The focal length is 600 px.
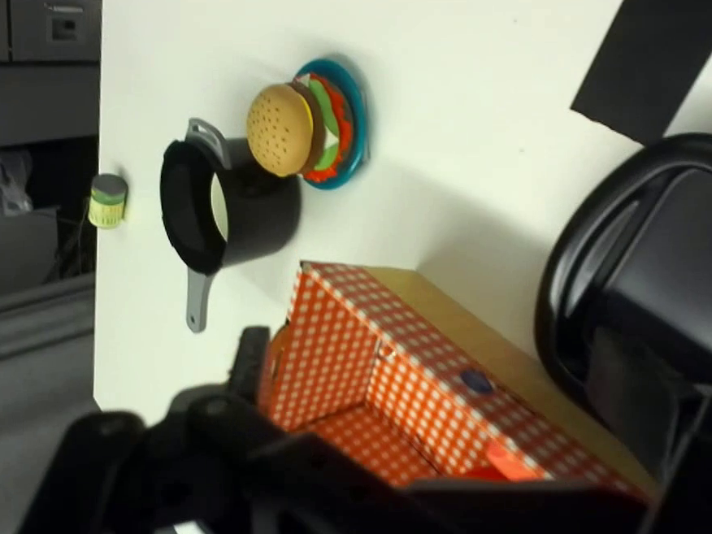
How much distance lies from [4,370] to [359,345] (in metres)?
1.757

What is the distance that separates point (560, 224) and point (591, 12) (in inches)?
4.45

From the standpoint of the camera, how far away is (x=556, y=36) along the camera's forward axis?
33.4cm

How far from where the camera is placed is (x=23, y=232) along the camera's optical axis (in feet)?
9.248

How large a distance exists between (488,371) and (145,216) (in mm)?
546

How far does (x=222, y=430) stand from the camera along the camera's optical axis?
106 millimetres

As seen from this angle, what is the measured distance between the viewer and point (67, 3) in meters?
2.061

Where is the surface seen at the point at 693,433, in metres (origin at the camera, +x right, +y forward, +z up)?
(0.056, 0.103, -0.028)

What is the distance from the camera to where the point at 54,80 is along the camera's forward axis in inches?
87.09

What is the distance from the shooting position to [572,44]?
0.328 m

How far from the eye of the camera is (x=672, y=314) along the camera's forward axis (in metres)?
0.321

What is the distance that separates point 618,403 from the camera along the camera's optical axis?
148 millimetres

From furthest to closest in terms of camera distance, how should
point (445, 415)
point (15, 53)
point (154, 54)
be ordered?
point (15, 53), point (154, 54), point (445, 415)

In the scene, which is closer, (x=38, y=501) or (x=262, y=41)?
(x=38, y=501)

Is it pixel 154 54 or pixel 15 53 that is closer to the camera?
pixel 154 54

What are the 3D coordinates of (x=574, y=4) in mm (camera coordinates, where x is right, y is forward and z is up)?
(114, 324, 138)

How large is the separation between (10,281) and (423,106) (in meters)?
3.098
